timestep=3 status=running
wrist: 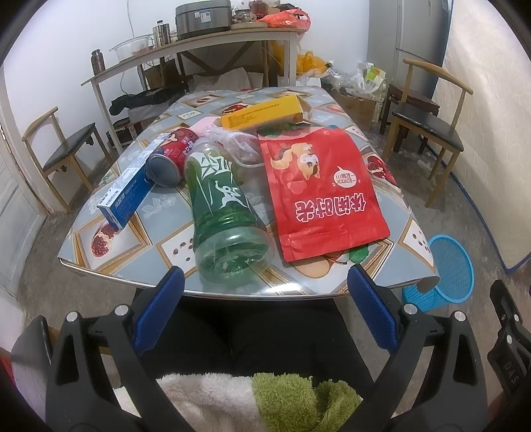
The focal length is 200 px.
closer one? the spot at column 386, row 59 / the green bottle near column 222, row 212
green bottle near column 222, row 212
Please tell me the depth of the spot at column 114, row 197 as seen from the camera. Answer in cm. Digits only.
22.2
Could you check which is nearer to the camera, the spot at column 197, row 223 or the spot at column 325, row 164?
spot at column 197, row 223
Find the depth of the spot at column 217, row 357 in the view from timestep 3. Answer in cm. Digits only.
17.5
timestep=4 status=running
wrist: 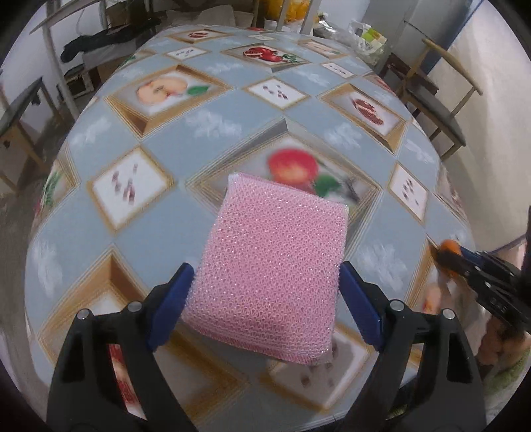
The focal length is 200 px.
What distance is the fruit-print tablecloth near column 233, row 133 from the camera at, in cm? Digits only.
18.4
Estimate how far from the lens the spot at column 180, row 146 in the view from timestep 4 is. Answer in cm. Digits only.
16.6
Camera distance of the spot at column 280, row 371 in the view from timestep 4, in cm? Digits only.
10.4
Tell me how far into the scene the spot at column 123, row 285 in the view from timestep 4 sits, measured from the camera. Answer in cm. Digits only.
10.8
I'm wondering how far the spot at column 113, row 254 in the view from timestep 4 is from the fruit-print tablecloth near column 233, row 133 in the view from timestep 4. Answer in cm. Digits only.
14.8
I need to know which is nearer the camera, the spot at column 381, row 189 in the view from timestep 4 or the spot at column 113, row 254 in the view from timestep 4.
spot at column 113, row 254 in the view from timestep 4
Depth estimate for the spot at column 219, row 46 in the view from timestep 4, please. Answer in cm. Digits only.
29.2
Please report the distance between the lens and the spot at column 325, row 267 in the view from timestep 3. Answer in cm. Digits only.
20.5
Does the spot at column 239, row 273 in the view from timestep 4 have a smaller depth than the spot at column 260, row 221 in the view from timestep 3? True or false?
true
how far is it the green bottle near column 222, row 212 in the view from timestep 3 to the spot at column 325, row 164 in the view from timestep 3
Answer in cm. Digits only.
14.8
